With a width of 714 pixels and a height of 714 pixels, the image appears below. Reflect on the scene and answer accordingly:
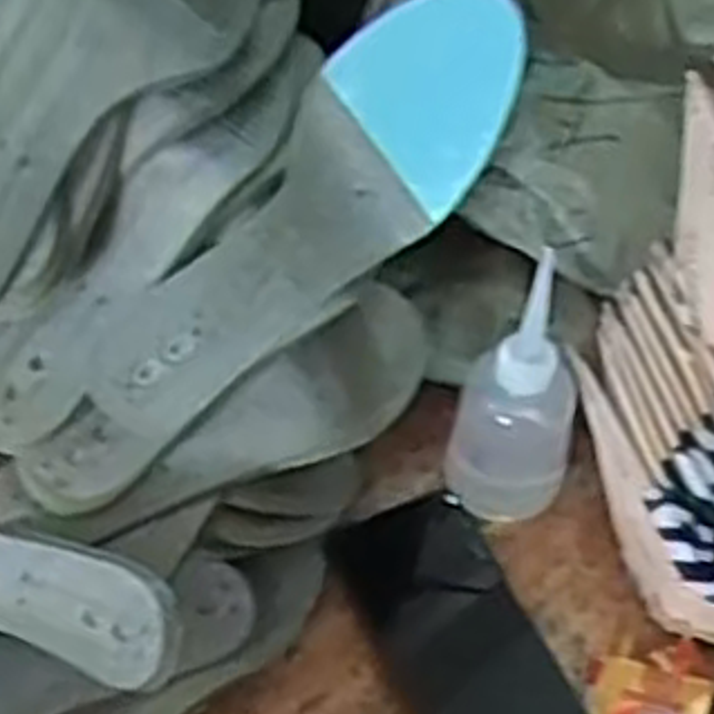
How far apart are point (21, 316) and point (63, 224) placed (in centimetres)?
4.4

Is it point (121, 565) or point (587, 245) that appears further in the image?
point (587, 245)

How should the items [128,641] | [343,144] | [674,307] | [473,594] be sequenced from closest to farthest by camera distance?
[128,641]
[343,144]
[674,307]
[473,594]

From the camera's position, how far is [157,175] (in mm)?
628

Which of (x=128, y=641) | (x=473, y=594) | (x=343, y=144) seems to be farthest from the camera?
(x=473, y=594)

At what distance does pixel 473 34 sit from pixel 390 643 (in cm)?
48.5

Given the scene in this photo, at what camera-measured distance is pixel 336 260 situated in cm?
64.6

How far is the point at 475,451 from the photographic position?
766 mm

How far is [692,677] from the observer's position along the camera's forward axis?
0.708 m

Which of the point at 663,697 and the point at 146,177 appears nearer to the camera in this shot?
the point at 146,177

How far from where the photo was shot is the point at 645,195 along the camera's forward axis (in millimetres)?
765

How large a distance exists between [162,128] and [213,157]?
0.027m

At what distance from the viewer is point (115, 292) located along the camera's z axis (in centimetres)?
63.2

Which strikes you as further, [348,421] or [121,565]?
[348,421]

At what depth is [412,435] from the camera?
0.806 meters

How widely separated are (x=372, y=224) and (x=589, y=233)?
0.158 metres

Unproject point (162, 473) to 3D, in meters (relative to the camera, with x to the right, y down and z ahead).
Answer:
(-0.091, 0.054, 0.649)

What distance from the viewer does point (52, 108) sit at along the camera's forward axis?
1.932ft

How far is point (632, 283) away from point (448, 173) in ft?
0.547

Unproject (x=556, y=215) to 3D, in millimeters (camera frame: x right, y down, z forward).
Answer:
(107, -76, 767)

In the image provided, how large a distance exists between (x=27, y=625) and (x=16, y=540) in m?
0.038

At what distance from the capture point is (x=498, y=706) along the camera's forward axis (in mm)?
977

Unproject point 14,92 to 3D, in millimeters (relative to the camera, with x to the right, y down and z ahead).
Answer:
(-141, -109, 579)
